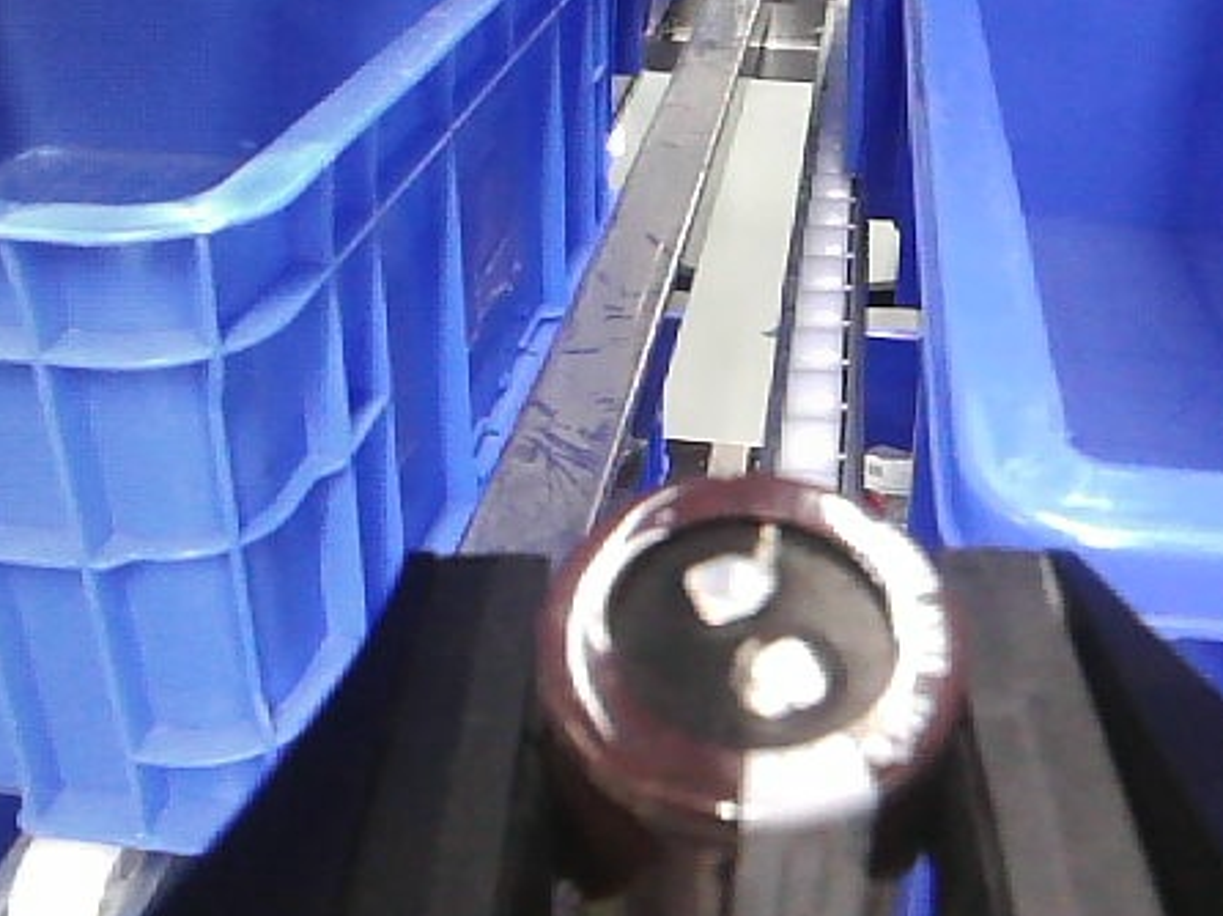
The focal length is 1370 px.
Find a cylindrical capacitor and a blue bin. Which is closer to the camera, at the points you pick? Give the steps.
Cylindrical capacitor: pixel (747, 656), depth ≈ 9.1 cm
Blue bin: pixel (234, 119), depth ≈ 67.9 cm
Compare the depths: 9.1 < 67.9
Answer: cylindrical capacitor
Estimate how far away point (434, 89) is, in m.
0.358
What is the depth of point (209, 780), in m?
0.312
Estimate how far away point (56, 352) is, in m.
0.252
